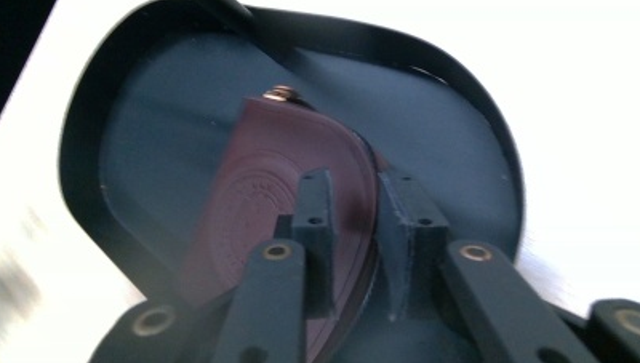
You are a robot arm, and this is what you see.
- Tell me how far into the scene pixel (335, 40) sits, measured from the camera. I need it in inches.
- around 6.5in
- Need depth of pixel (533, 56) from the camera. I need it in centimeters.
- around 13.5cm
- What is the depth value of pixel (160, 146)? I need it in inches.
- around 9.2in
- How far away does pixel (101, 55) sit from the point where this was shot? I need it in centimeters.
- around 25.0cm
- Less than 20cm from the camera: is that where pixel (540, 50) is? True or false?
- true
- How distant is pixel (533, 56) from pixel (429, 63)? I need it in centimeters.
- around 4.0cm
